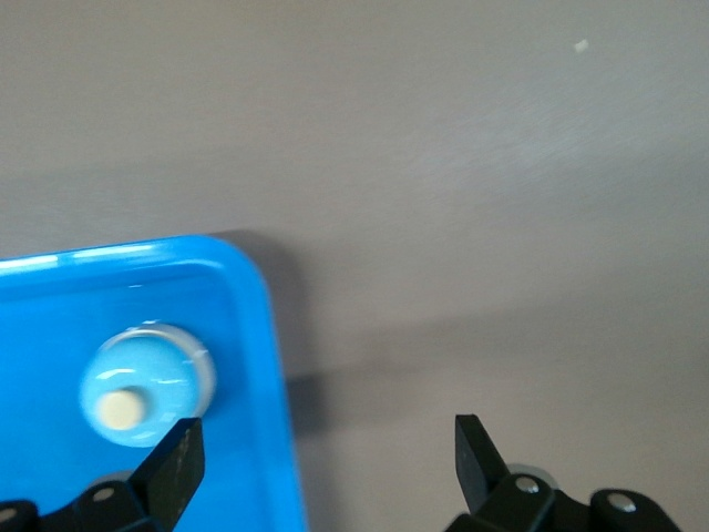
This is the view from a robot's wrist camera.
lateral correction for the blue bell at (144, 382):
left
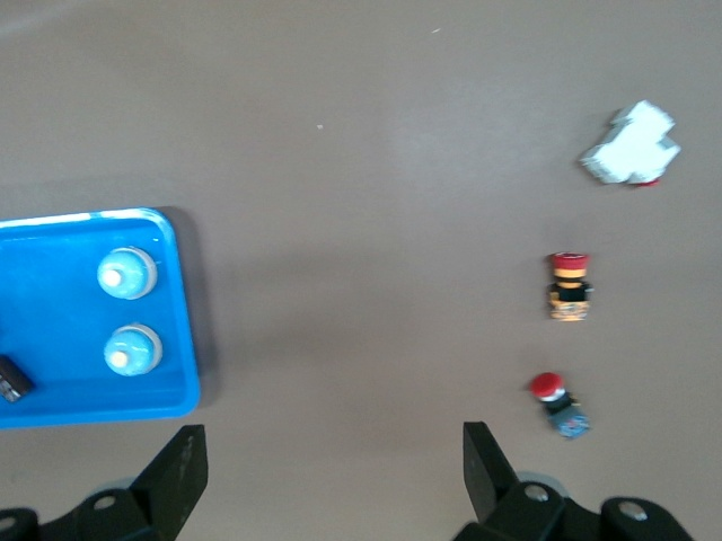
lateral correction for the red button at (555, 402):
right
